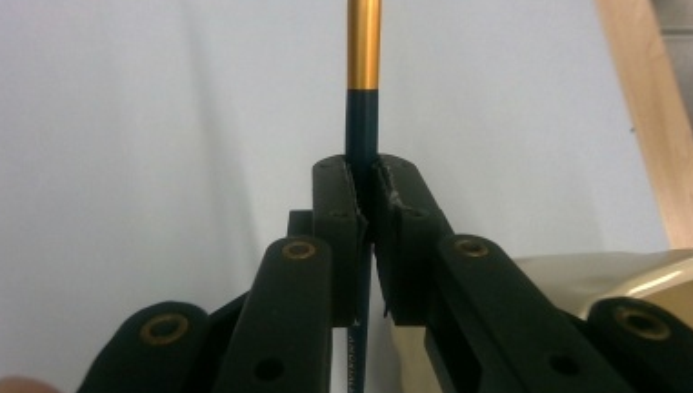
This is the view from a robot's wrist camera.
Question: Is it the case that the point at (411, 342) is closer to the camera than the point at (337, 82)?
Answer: yes

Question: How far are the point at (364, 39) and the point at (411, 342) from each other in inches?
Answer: 5 in

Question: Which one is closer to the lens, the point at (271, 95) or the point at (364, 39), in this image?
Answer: the point at (364, 39)

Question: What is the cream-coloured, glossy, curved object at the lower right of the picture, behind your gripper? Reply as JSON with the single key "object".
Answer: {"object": "a bowl or similar container"}

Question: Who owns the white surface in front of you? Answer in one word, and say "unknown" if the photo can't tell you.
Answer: Unknown

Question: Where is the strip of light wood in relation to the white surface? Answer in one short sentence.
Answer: The light wood strip is next to the white surface, along its right side.

